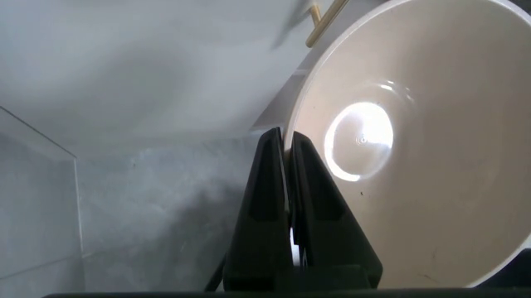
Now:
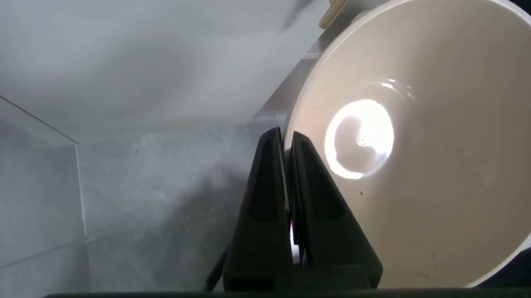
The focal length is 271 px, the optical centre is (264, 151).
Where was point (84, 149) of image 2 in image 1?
[82, 164]
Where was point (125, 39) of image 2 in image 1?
[128, 57]
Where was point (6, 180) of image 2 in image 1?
[8, 192]
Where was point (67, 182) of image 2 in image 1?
[65, 196]
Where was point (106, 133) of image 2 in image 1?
[105, 148]
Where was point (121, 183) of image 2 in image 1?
[118, 197]
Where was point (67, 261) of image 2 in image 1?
[63, 276]
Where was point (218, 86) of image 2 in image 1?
[214, 101]
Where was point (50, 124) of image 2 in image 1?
[52, 139]
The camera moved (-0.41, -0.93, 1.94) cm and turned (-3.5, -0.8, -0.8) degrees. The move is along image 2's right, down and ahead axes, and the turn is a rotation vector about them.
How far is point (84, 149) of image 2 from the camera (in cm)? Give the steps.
Same point in image 1: (82, 164)
Lens distortion: small
Corrected for the turn = (82, 164) rotated by (3.5, 0.8, 0.8) degrees = (88, 145)
Shift in x = 88 − 84 = 4 px, too small to triangulate
Estimated depth ≈ 65.7 cm
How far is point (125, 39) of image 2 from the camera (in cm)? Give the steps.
Same point in image 1: (128, 57)
Lens distortion: small
Corrected for the turn = (128, 57) rotated by (3.5, 0.8, 0.8) degrees = (131, 37)
Shift in x = 131 − 125 = 6 px, too small to triangulate
Estimated depth ≈ 26.0 cm
